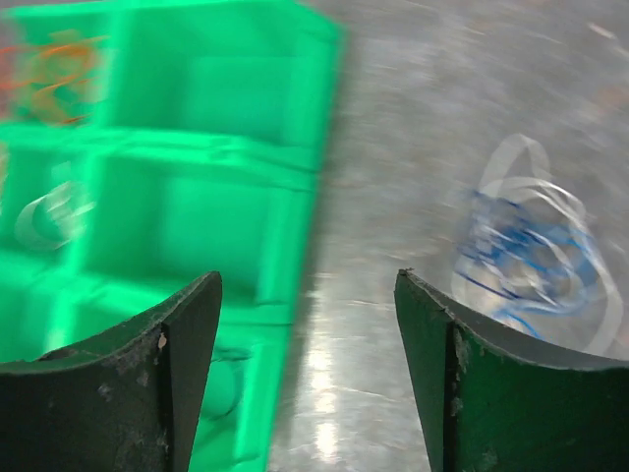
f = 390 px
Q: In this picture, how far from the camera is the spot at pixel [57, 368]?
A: 65 mm
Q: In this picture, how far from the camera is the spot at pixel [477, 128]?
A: 295 mm
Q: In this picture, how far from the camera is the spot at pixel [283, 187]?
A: 292 mm
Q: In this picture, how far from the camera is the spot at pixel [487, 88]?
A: 294 mm
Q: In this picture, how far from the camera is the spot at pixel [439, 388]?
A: 104 mm
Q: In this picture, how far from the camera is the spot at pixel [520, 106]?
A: 286 mm
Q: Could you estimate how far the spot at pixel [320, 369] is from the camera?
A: 320 mm
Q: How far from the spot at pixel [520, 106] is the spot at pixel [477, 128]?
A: 33 mm
